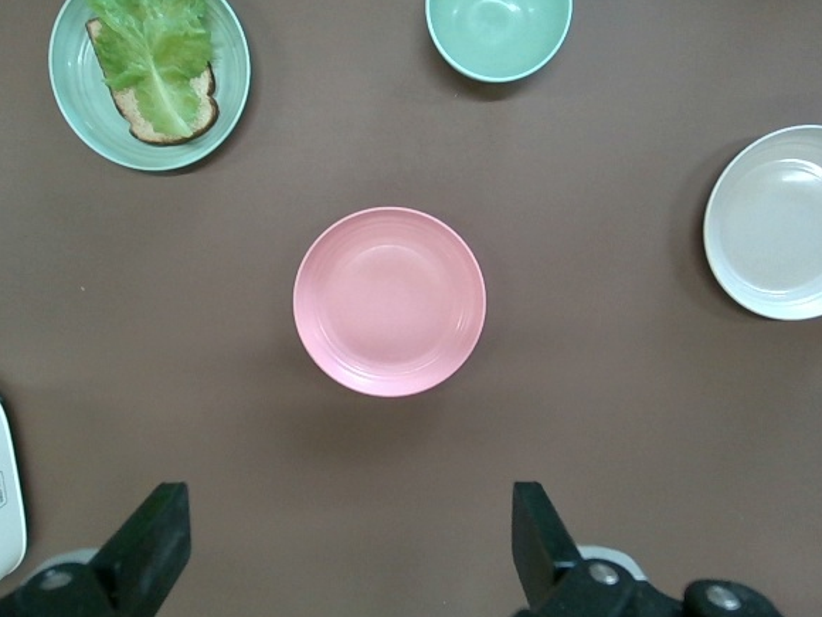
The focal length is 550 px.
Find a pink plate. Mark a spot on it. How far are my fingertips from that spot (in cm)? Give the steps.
Where the fingertips would meet: pixel (352, 494), depth ≈ 16.4 cm
Pink plate: pixel (390, 295), depth ≈ 58.6 cm
Ahead = object depth - fingertip depth = 58.6 - 16.4 = 42.2 cm
Right of the fingertips ≈ 1.4 cm
Down from the fingertips ≈ -5.3 cm
Distance = √(ahead² + right² + down²) = √(42.2² + 1.4² + (-5.3)²) = 42.6 cm
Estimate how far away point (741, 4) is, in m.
0.55
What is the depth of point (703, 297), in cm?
58.3
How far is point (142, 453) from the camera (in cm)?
61.3
